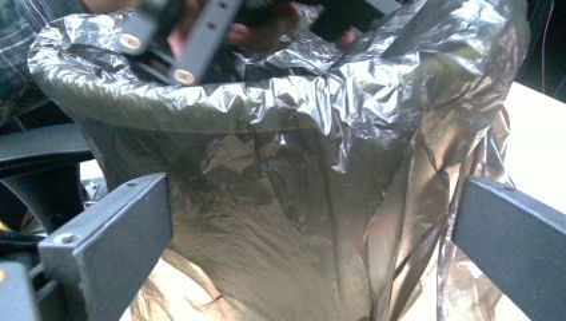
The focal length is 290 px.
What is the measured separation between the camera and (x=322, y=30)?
6.13 inches

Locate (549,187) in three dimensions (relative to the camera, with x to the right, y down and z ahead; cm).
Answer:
(27.8, 2.9, 30.0)

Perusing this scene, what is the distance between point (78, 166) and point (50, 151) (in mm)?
64

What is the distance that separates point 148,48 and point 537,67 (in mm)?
1721

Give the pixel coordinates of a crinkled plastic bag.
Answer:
(280, 166)

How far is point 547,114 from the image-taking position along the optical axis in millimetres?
410

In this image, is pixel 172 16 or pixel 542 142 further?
pixel 542 142

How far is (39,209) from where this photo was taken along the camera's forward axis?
457 millimetres

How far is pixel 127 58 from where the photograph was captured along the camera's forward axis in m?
0.113

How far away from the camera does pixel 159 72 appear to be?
11.5 cm

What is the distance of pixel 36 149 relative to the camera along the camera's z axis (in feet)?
1.294

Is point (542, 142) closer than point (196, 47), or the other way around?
point (196, 47)

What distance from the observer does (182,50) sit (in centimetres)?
11.3

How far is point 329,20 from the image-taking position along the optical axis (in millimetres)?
151

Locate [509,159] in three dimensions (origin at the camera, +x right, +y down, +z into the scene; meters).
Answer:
(0.267, -0.001, 0.339)

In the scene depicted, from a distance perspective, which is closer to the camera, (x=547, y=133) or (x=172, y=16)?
(x=172, y=16)

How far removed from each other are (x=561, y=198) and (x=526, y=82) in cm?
142.2
